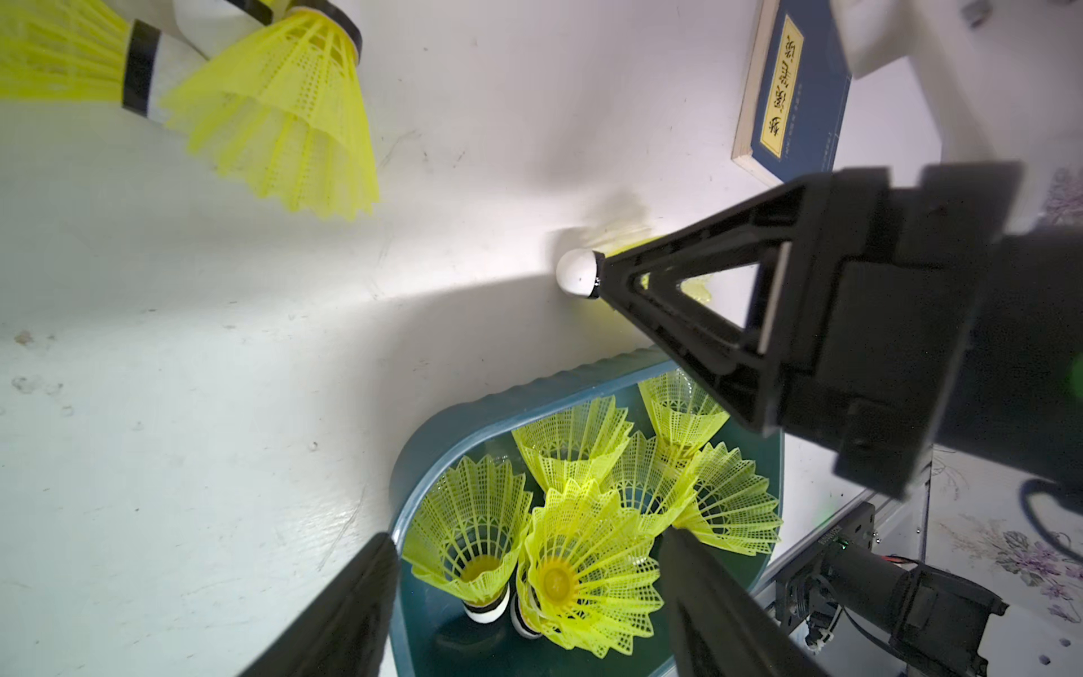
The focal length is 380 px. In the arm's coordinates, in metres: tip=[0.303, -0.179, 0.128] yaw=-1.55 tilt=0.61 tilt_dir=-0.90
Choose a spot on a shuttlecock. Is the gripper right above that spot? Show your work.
Shuttlecock: at (468, 527)
Where the gripper would land: (426, 415)
Error right in the image ≈ 0.016 m
Error up in the image ≈ -0.052 m
Image right, in the arm's axes = (cos(yaw), sin(yaw)) = (cos(-1.55), sin(-1.55)) = (0.021, -1.000)
Image up, in the arm's axes = (-sin(yaw), cos(yaw)) = (1.000, 0.021)
Move = error right × image right + error up × image up = 0.016 × (0.021, -1.000) + (-0.052) × (1.000, 0.021) = (-0.052, -0.017) m
Goal = tip + move = (0.303, -0.179) + (-0.052, -0.017) = (0.251, -0.196) m
Length of the move = √((-0.052)² + (-0.017)²) = 0.055 m
Lined up (within 0.02 m)? 0.055 ≥ 0.02, so no
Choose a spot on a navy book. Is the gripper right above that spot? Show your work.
Navy book: at (798, 74)
Where the gripper would land: (426, 415)
Error right in the image ≈ 0.297 m
Error up in the image ≈ 0.218 m
Image right, in the arm's axes = (cos(yaw), sin(yaw)) = (cos(-1.55), sin(-1.55)) = (0.021, -1.000)
Image up, in the arm's axes = (-sin(yaw), cos(yaw)) = (1.000, 0.021)
Move = error right × image right + error up × image up = 0.297 × (0.021, -1.000) + 0.218 × (1.000, 0.021) = (0.224, -0.292) m
Goal = tip + move = (0.303, -0.179) + (0.224, -0.292) = (0.527, -0.471) m
Length of the move = √(0.224² + (-0.292)²) = 0.368 m
Lined up (within 0.02 m)? 0.368 ≥ 0.02, so no
